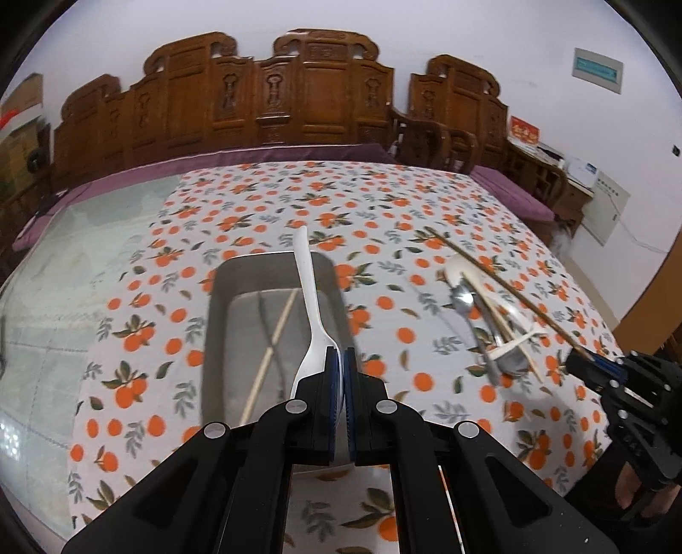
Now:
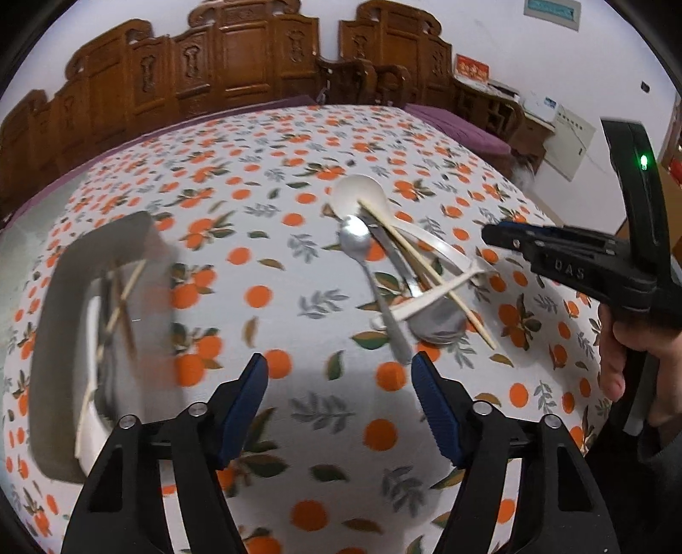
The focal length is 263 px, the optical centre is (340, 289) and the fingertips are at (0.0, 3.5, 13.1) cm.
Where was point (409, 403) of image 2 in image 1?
[498, 410]
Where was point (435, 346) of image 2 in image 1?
[511, 377]
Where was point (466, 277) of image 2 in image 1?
[528, 336]
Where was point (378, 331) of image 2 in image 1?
[480, 366]
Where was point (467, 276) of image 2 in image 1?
[529, 335]
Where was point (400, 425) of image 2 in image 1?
[493, 423]
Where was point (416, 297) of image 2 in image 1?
[500, 346]
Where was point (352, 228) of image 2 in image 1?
[465, 298]
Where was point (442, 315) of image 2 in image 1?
[517, 360]
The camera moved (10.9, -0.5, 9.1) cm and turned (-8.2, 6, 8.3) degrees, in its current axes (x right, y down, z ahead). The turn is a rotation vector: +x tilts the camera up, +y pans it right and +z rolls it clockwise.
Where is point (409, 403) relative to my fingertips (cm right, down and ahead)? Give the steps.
Match in image 1: (498, 410)
Lens distortion: too large to triangulate
Depth ≈ 15.5 cm
Right of the camera ≈ 4.5 cm
Down from the camera ≈ 7.4 cm
Offset = (right, down, depth) - fingertips = (4.5, 7.4, 15.5) - (0.0, 3.5, 13.1) = (4.5, 3.9, 2.4) cm
Between the fingers? no
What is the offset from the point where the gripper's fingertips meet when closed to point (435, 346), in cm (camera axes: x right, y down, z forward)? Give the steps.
Match in image 1: (511, 377)
Lens distortion: too large to triangulate
Depth ≈ 18.2 cm
Right of the camera ≈ 7.0 cm
Down from the camera ≈ 4.2 cm
Offset = (right, down, depth) - fingertips = (7.0, 4.2, 18.2) - (0.0, 3.5, 13.1) = (7.0, 0.7, 5.1) cm
Between the fingers? no
